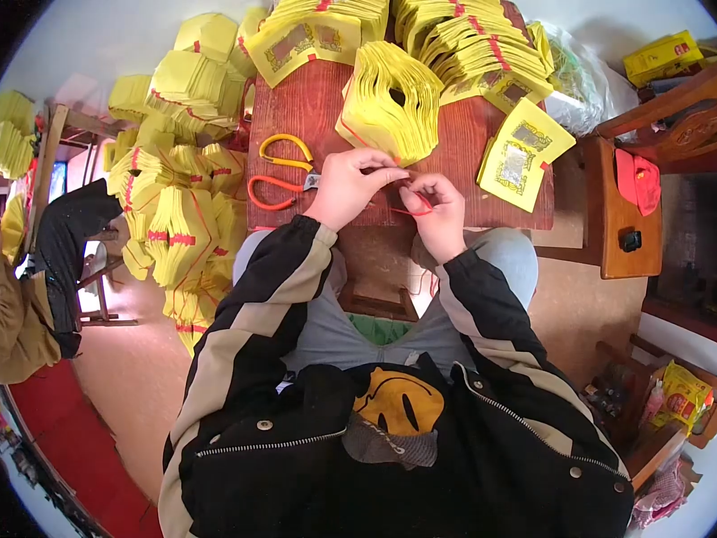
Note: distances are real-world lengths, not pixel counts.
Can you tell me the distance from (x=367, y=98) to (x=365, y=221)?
0.211 m

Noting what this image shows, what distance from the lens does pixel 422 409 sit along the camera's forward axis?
254mm

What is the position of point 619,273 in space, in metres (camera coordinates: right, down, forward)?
(0.733, 0.010, 0.509)

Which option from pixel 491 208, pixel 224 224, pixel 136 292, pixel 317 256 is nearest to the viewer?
pixel 317 256

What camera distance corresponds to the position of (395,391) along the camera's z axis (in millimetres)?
309

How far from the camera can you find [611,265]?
1.665 feet

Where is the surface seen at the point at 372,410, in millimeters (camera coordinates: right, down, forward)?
(15, 177, 310)

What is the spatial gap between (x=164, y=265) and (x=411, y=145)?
1.542 ft

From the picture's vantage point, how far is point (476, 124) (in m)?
0.436

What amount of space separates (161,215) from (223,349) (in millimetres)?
314

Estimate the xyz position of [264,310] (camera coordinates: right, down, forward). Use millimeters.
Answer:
(-118, 51, 328)

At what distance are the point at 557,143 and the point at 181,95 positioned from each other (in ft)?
2.715

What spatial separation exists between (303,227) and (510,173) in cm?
39.7

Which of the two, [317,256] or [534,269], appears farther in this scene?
[534,269]

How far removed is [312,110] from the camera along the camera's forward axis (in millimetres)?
430

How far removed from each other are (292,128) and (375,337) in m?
0.474

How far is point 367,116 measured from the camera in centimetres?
31.8

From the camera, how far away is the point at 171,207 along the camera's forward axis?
405mm

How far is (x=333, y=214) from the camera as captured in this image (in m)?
0.350

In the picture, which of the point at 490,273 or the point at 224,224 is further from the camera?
the point at 224,224

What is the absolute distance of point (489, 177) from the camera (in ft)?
1.469

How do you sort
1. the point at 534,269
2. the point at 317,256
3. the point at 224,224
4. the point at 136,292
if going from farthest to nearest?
the point at 136,292 → the point at 224,224 → the point at 534,269 → the point at 317,256

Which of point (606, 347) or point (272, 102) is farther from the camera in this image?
point (606, 347)
